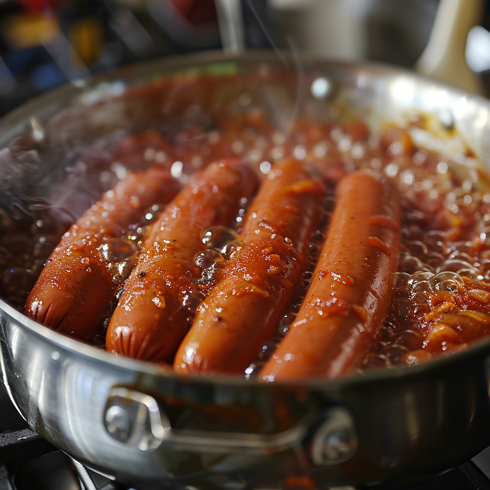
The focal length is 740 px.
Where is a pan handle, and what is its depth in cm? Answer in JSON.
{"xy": [158, 429], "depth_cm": 26.6}
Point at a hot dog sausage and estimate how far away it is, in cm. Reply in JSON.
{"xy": [256, 274], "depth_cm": 33.3}
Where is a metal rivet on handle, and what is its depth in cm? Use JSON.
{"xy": [135, 419], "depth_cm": 26.7}
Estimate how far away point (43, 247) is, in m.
0.398
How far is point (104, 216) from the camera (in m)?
0.387
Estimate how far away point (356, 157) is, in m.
0.492
